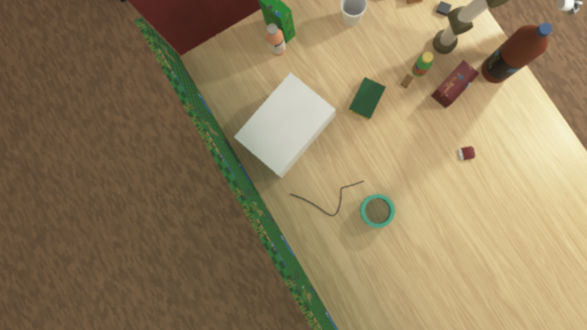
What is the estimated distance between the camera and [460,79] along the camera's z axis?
1241mm

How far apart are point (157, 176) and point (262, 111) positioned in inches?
44.55

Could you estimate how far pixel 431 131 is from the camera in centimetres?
131.0

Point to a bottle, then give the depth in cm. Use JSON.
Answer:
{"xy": [422, 64], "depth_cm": 123.8}

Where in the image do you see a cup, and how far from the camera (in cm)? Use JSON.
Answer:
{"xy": [352, 8], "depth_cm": 135.3}

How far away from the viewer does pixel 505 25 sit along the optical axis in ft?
6.994

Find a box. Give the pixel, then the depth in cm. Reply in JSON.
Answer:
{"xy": [454, 84], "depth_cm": 124.1}

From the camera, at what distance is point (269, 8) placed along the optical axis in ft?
3.939

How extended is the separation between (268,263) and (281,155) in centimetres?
101.1

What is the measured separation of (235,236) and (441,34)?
4.403 ft

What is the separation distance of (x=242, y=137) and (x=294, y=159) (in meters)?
0.165

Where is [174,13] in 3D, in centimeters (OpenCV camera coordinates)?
(-37.8, -48.1, 137.7)

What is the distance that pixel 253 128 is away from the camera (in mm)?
1252

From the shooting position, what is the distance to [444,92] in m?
1.241

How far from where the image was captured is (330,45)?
1361mm

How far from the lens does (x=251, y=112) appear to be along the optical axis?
4.461ft

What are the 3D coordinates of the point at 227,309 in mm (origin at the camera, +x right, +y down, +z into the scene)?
(-319, 695, 2103)
